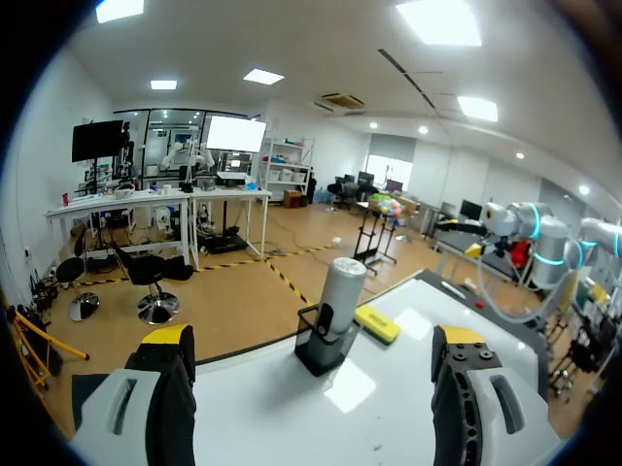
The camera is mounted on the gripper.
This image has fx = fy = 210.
Operator: quick q: the point at (448, 122) under 1 m from the cam? Answer in JSON.
Robot: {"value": false}
Operator: The point at (241, 167) or the point at (192, 102): which one is farther away from the camera? Answer in JSON.
Robot: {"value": "point at (192, 102)"}
Operator: From where this photo was taken, how far away is the point at (385, 279), in meters? Answer in JSON.
Robot: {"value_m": 2.34}
Operator: Which is nearer in depth, the point at (225, 319) or the point at (420, 338)? Answer in JSON.
Robot: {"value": "point at (420, 338)"}
